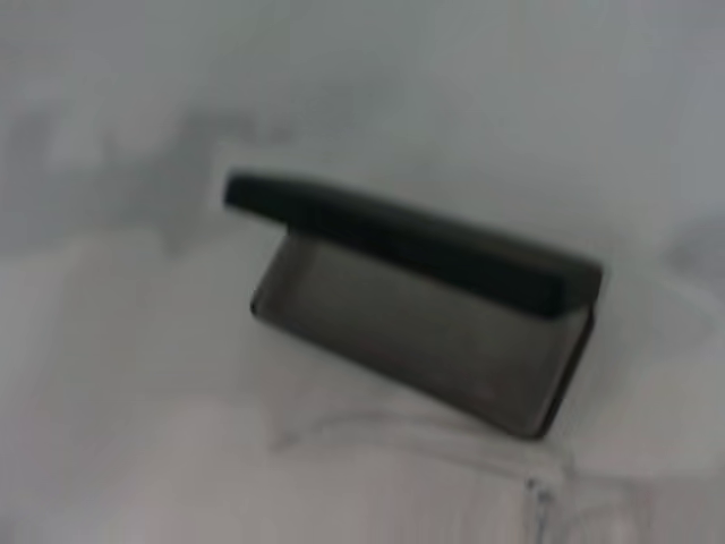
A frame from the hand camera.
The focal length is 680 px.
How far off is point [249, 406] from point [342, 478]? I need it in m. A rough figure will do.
My estimate is 0.06m.

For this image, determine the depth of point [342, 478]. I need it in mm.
Point [342, 478] sits about 311mm away.

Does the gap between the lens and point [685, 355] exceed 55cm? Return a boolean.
False

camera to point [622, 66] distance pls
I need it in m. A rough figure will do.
Roughly 0.34m from the viewpoint.

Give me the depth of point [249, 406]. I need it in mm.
Close to 344mm.

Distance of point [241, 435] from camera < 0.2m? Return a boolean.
False

